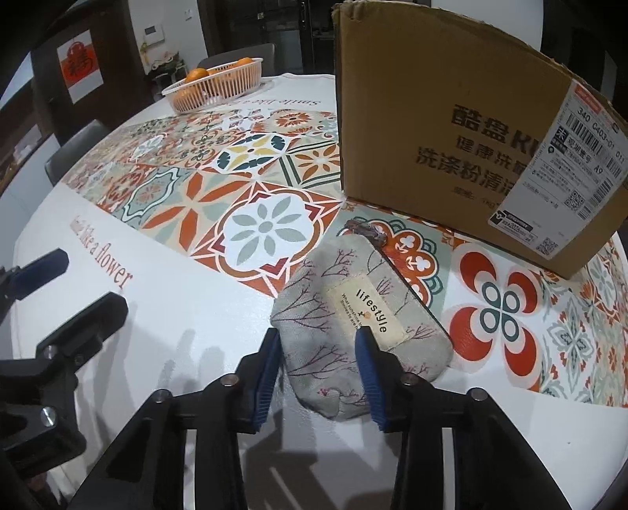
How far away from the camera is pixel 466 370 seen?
0.112m

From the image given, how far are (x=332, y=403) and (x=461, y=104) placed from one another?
166mm

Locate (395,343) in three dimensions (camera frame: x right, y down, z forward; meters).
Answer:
(0.040, 0.038, 0.116)

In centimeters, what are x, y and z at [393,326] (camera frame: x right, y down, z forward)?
(4.0, 3.0, 12.1)

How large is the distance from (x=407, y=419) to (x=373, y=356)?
0.033 m

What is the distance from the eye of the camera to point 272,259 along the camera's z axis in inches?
6.40

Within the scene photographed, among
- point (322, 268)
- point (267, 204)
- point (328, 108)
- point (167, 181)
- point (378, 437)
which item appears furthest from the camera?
point (328, 108)

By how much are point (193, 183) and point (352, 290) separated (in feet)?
0.687

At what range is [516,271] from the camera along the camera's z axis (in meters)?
0.143

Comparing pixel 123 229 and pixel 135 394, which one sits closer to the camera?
pixel 135 394

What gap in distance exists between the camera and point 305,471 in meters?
0.091

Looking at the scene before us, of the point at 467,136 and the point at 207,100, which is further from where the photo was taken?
the point at 207,100

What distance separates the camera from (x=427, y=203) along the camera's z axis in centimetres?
15.7

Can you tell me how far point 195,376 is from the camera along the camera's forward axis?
4.76 inches

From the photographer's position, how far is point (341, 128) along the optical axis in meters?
0.139

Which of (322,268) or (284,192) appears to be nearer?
(322,268)

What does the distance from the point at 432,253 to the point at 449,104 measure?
0.330ft

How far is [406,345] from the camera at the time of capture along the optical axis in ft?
0.377

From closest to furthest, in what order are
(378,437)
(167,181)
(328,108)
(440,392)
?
(440,392)
(378,437)
(167,181)
(328,108)

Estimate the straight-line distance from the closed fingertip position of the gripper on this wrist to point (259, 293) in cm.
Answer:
4.8

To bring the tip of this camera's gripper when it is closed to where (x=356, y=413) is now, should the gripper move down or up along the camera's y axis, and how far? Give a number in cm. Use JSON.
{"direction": "down", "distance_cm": 3.4}

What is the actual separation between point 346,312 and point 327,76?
0.618m

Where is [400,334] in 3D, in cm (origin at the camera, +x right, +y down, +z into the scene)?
(4.3, 3.3, 11.8)

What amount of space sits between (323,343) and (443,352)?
65 mm

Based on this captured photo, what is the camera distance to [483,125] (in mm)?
91

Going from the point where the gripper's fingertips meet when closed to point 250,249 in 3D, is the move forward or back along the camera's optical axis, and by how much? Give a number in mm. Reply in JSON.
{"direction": "forward", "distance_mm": 39}

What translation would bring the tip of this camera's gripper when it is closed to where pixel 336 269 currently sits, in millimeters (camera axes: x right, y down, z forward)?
(9, -37, 8)
